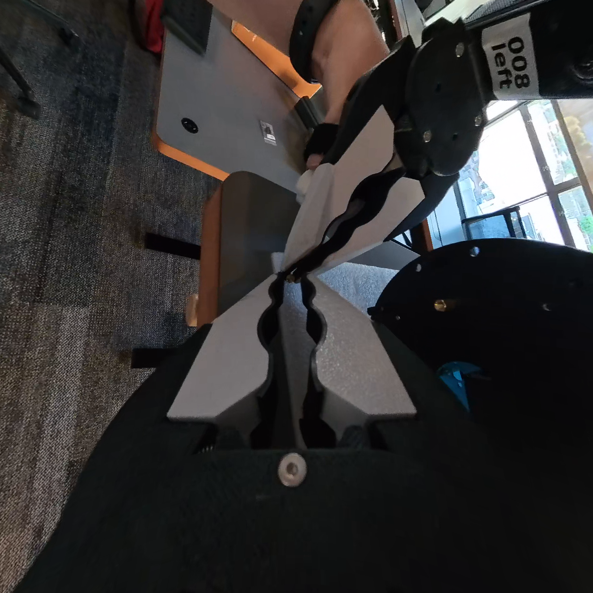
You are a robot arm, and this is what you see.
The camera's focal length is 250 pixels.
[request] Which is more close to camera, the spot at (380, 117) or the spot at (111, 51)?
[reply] spot at (380, 117)
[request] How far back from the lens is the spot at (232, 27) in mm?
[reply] 687
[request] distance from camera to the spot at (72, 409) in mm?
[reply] 832
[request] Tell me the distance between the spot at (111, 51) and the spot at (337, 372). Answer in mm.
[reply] 1835
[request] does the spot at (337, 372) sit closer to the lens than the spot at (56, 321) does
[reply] yes
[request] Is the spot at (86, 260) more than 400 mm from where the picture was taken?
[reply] yes
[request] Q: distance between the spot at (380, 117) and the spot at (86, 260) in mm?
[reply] 1169
